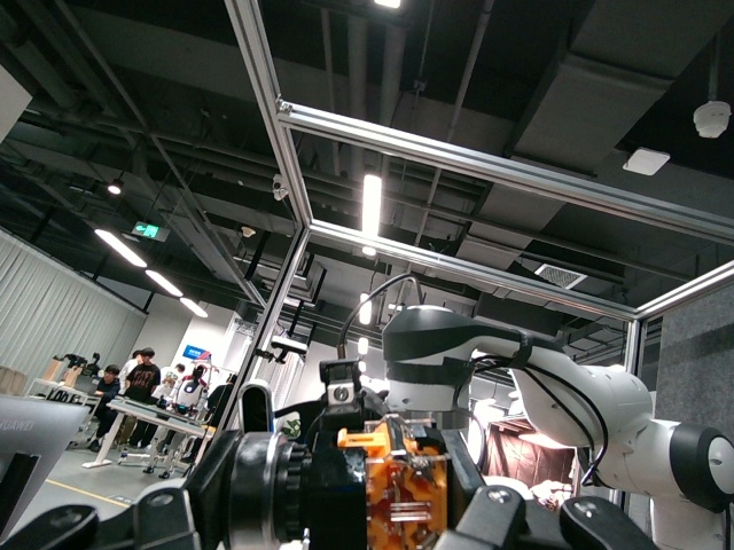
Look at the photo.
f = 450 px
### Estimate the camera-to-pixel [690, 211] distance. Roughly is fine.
97cm

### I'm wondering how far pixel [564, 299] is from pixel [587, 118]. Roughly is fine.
174cm

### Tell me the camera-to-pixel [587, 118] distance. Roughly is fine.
277cm

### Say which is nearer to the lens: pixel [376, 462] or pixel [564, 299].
Pixel [376, 462]

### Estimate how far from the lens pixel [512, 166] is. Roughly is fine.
96cm

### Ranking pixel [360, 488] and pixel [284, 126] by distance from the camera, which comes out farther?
Pixel [284, 126]

